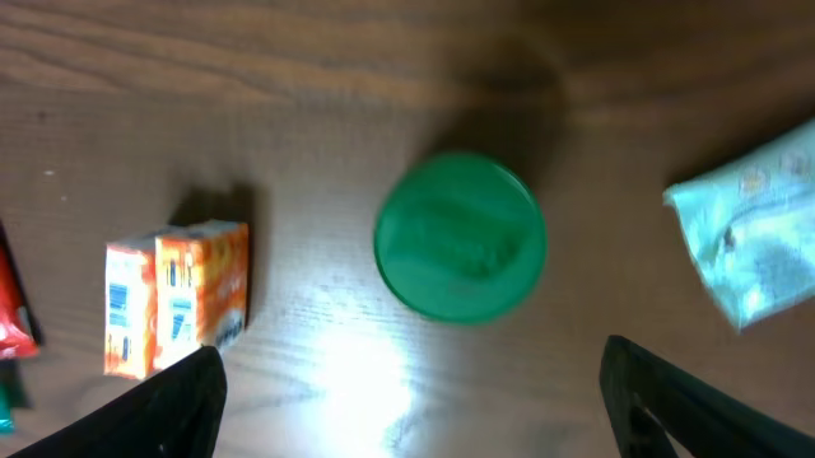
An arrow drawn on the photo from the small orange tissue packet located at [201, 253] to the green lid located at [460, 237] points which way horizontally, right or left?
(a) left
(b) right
b

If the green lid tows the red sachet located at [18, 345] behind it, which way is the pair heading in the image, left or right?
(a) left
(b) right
b

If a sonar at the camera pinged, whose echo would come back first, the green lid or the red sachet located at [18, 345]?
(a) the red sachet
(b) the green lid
b

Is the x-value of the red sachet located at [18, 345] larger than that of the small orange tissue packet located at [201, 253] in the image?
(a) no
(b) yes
a

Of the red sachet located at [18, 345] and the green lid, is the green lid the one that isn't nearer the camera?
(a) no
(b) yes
a

